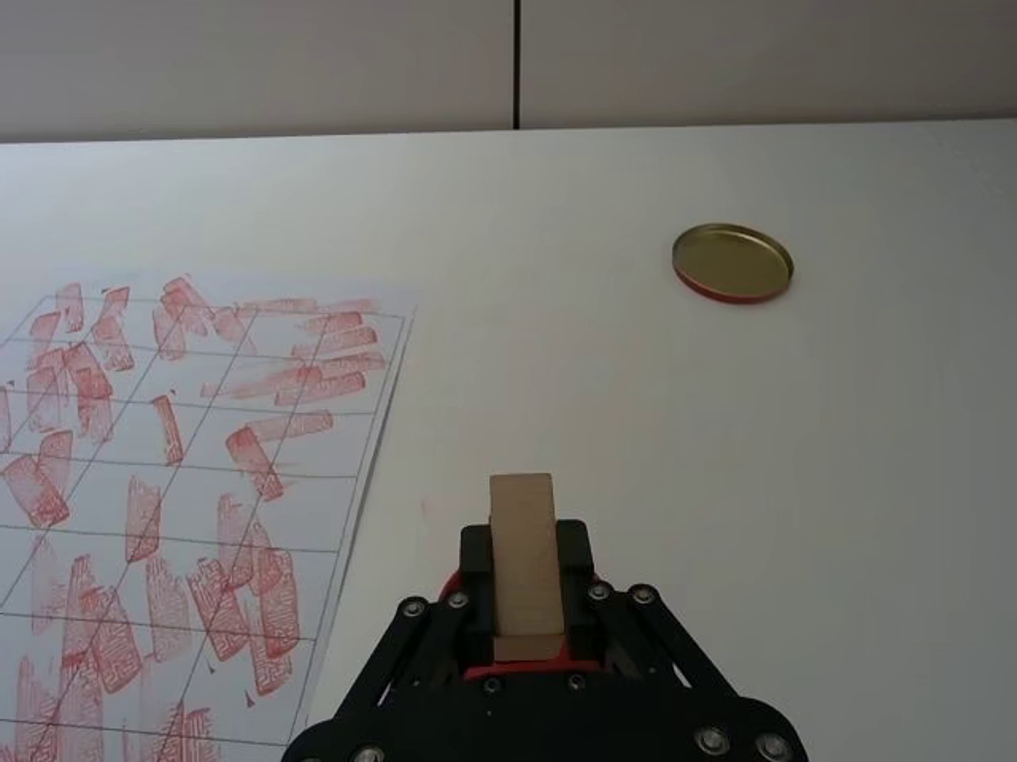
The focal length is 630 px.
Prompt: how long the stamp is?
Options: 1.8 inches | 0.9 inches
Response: 1.8 inches

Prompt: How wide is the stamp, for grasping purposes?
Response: 0.7 inches.

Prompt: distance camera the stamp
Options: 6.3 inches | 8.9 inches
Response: 6.3 inches

